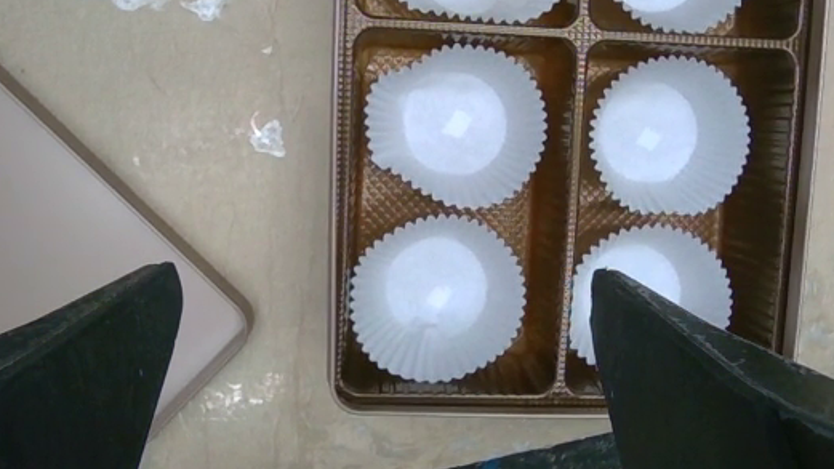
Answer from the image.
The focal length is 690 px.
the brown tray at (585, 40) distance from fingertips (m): 0.17
